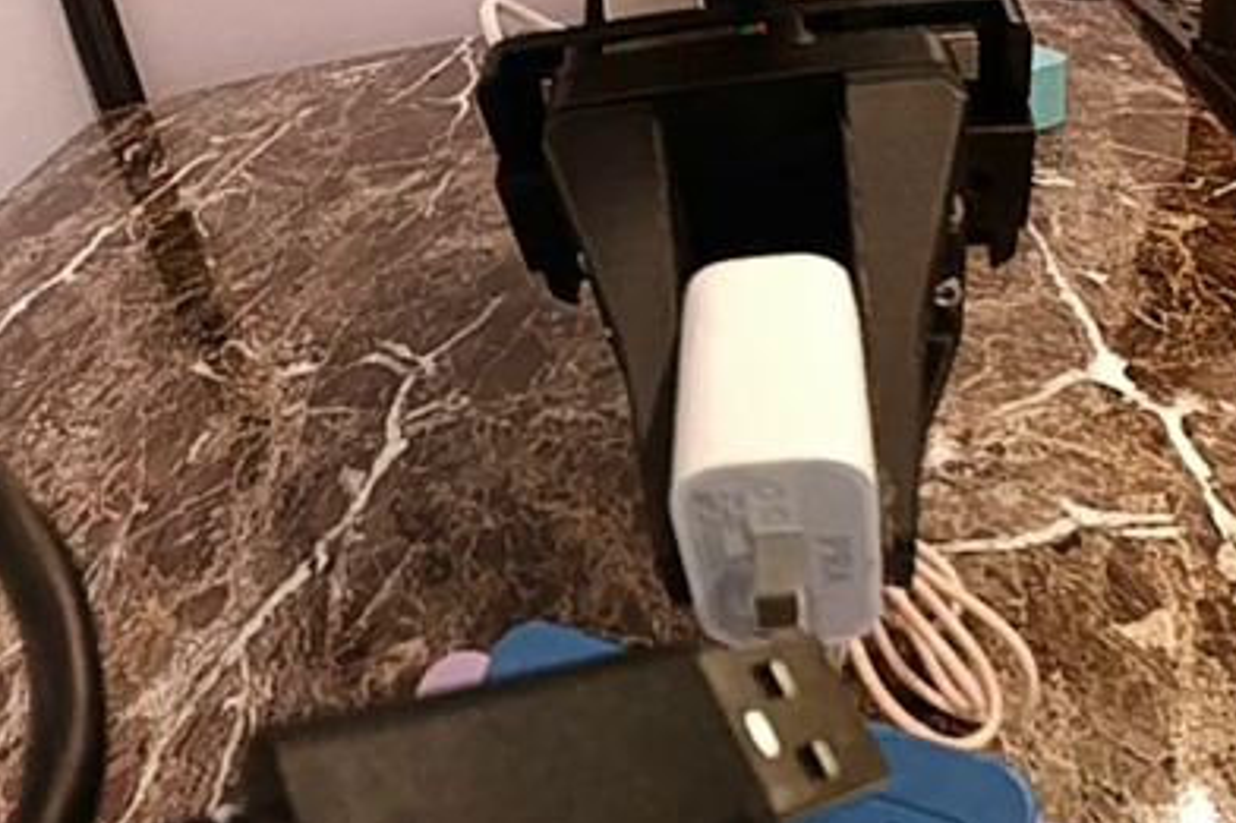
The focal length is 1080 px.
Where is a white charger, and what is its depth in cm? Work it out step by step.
Pixel: (774, 443)
Endpoints: (673, 449), (871, 449)
Span in the image = 871 - 673 = 198 px
Real span ≈ 2.6 cm
Distance = focal length × real span / span in the image = 1080 × 2.6 / 198 = 14.2 cm
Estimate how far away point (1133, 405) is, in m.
0.29
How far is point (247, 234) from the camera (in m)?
0.46
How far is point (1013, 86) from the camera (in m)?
0.18
